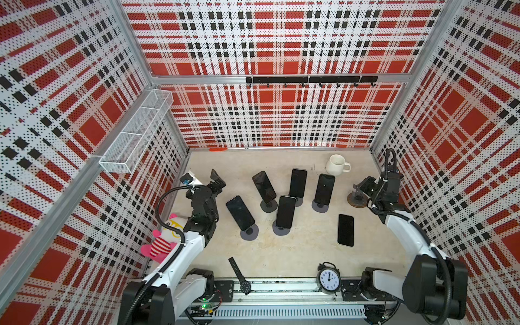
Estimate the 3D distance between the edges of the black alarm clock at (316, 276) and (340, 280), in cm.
9.1
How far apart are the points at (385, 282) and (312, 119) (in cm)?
83.2
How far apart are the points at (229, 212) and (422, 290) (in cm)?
64.2
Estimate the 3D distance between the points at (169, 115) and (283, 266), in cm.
93.1
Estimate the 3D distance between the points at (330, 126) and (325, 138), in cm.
9.3
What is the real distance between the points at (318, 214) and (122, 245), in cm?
81.9
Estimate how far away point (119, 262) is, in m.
0.729
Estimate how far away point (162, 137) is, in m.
1.044
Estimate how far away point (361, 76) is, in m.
0.886
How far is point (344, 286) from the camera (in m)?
0.751
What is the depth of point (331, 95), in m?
1.009
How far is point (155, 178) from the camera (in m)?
0.967
